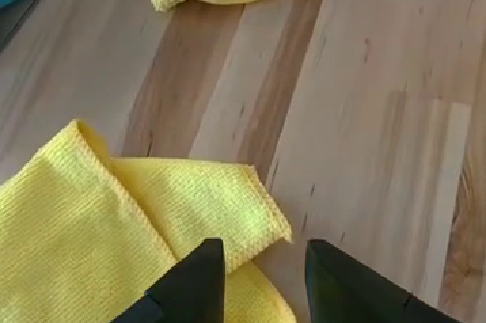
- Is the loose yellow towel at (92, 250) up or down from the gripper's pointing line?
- Down.
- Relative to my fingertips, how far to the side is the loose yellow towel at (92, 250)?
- Left 0.07 metres.
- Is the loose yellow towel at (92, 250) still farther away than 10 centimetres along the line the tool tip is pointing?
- No.
